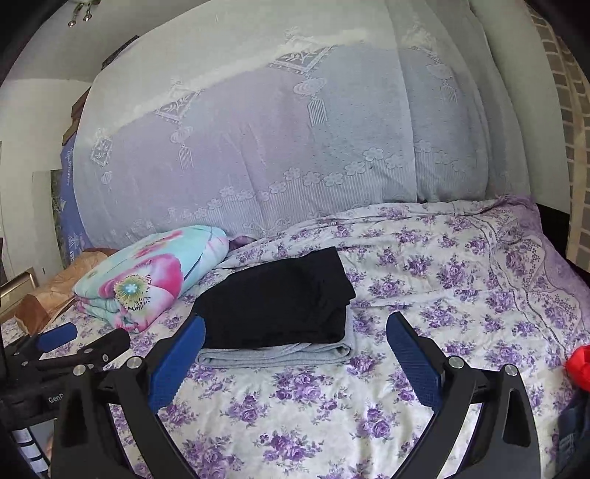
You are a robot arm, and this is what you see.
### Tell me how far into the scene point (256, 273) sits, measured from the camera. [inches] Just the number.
15.5

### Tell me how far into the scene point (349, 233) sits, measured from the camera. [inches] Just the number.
21.5

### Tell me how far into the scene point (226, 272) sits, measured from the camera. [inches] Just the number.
24.9

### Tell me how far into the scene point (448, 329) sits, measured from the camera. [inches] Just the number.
12.0

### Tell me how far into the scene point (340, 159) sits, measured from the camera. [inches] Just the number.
21.5

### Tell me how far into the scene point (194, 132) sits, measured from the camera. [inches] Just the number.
24.5

